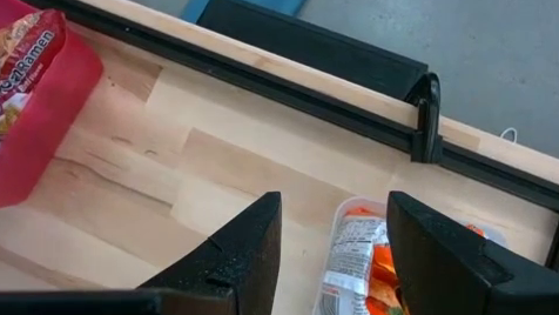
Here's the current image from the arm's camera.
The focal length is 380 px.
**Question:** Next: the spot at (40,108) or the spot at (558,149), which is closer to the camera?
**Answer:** spot at (40,108)

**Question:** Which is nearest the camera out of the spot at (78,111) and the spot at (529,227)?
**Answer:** spot at (529,227)

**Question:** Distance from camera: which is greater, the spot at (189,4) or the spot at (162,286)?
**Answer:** spot at (189,4)

